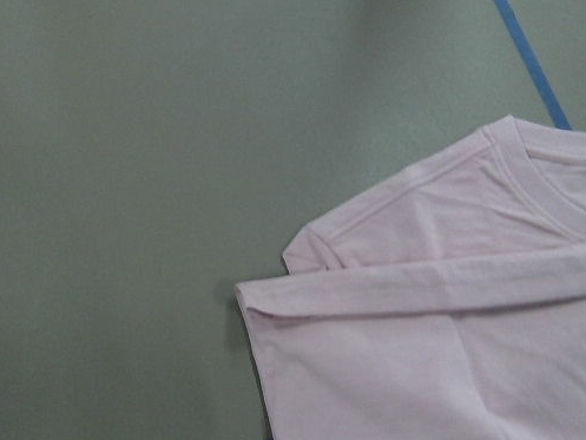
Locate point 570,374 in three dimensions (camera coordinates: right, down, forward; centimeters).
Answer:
(14.6, 8.1, 28.9)

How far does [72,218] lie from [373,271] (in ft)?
0.547

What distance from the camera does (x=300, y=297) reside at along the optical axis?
28.7 cm

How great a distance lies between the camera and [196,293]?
0.943 ft

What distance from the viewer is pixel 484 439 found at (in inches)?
10.64

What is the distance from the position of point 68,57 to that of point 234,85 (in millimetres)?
103

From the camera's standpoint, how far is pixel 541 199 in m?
0.328

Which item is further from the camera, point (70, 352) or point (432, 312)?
point (432, 312)

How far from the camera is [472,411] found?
275 millimetres

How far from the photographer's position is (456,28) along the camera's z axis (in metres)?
0.374

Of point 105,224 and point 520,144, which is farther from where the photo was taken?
point 520,144

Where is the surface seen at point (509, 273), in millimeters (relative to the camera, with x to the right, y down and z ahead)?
(121, 30, 308)

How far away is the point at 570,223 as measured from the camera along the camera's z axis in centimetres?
32.4

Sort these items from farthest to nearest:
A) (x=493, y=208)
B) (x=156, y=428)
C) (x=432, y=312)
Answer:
(x=493, y=208), (x=432, y=312), (x=156, y=428)

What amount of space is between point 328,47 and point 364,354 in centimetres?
19.7

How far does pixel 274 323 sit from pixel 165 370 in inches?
2.34

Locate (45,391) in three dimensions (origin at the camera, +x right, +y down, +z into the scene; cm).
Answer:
(-12.1, 8.4, 26.2)

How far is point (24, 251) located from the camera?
287 millimetres

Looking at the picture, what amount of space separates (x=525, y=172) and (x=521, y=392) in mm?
130

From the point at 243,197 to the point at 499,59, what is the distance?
19.5 cm

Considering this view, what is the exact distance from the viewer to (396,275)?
30.1cm

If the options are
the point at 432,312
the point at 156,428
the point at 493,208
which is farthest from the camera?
the point at 493,208

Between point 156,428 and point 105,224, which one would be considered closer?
point 156,428
